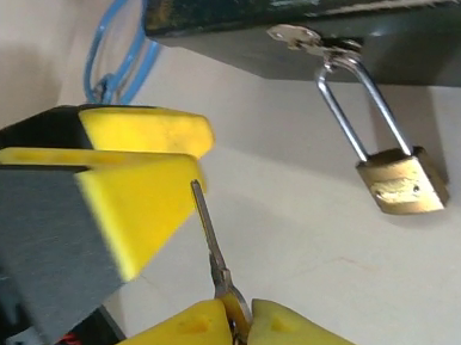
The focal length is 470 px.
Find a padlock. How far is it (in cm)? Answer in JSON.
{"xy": [400, 177], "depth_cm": 18.3}
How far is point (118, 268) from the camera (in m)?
0.13
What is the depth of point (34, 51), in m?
0.70
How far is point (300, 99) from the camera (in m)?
0.27
